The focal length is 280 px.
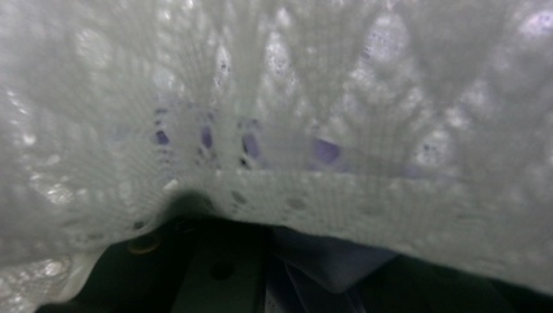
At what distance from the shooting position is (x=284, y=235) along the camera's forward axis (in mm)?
78

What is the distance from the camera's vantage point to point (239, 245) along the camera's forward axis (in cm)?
6.9
